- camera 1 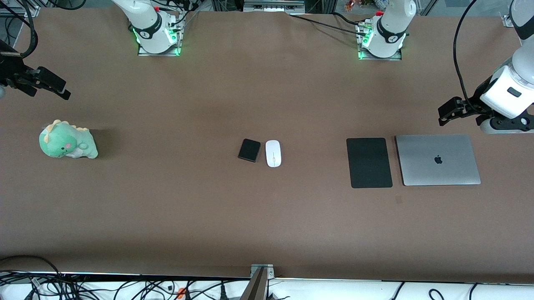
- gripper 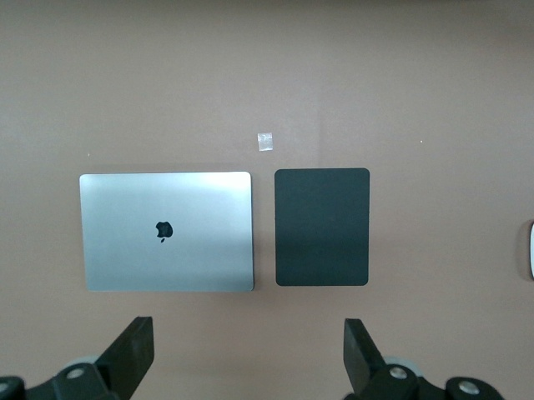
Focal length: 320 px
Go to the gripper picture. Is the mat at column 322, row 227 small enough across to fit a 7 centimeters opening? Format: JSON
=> {"result": false}
